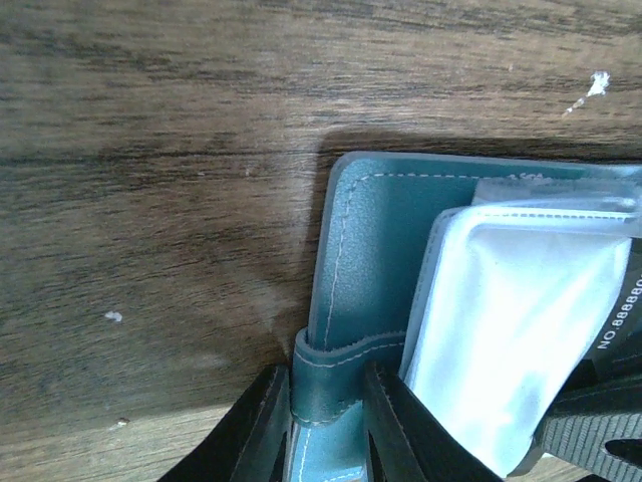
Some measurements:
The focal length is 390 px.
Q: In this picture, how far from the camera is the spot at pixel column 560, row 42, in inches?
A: about 3 inches
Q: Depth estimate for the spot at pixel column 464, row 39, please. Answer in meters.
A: about 0.07 meters
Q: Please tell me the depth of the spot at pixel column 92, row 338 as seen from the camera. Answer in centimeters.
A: about 7 centimeters
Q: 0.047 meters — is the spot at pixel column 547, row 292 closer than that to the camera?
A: no
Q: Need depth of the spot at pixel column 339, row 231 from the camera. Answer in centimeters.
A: about 8 centimeters
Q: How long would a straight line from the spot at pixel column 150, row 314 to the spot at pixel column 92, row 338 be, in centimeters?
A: about 1 centimeter
